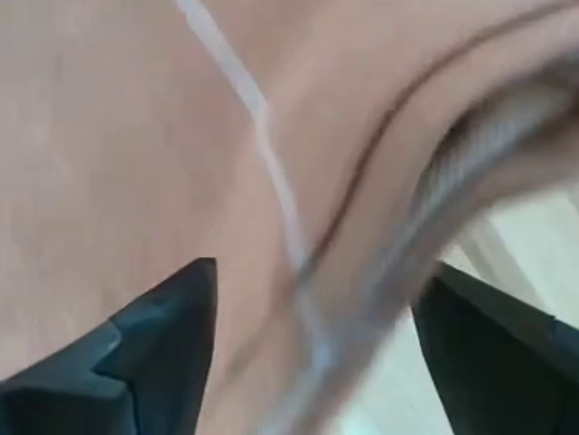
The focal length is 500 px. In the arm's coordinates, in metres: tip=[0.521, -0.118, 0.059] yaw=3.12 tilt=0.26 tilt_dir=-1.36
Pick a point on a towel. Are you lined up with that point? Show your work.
Towel: at (100, 103)
Going straight down, the gripper lands at: (316, 238)
Gap right in the picture: about -0.072 m
Gap up in the picture: about 0.044 m
Picture right, in the arm's axes = (cos(yaw), sin(yaw)) = (cos(3.12), sin(3.12)) = (-1.000, 0.022)
Picture up, in the arm's axes = (-sin(yaw), cos(yaw)) = (-0.022, -1.000)
Move = gap right * picture right + gap up * picture up = -0.072 * (-1.000, 0.022) + 0.044 * (-0.022, -1.000) = (0.071, -0.046) m
Goal = tip + move = (0.521, -0.118) + (0.071, -0.046) = (0.592, -0.164) m
Length of the move = sqrt(0.071^2 + (-0.046)^2) = 0.085 m
Lined up (within 0.02 m)? 0.085 >= 0.02, so no
